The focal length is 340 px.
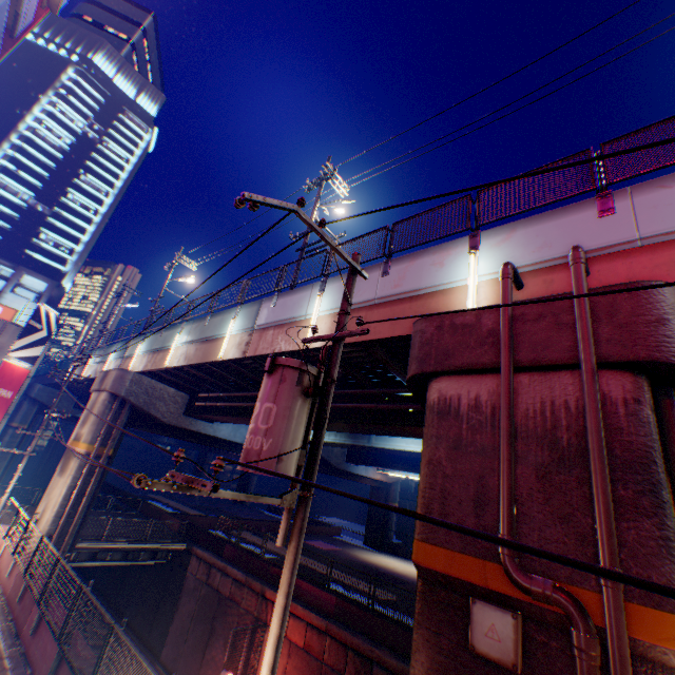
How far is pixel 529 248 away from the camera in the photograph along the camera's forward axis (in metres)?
7.22

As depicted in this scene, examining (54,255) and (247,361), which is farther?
(54,255)

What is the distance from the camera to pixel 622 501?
165 inches

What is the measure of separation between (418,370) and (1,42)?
1033 inches

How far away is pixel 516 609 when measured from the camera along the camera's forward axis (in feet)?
14.5

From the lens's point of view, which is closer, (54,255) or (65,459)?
(65,459)

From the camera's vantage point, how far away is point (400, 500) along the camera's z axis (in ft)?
160

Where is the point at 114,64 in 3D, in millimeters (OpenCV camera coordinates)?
(-38727, -47333, 58594)

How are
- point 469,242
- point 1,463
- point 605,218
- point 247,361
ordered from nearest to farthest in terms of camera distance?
point 605,218 < point 469,242 < point 247,361 < point 1,463

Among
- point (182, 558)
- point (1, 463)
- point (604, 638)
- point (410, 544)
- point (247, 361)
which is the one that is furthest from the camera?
point (410, 544)

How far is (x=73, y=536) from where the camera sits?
16.8 metres

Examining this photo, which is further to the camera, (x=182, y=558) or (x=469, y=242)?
(x=182, y=558)

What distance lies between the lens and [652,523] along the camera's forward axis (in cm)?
400

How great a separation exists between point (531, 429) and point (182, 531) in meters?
27.0

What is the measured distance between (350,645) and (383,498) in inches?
1008

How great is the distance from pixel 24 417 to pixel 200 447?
2072 cm

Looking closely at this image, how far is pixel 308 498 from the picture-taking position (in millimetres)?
5117

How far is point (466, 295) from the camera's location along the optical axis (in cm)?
775

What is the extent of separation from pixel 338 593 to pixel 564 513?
1504 cm

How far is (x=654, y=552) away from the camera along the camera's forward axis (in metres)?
3.89

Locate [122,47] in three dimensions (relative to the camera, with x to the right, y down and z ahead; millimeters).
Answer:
(-42091, -56776, 66188)

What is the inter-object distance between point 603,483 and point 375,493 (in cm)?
3874

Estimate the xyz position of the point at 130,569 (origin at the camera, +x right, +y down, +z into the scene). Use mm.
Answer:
(-16129, 18017, 26266)
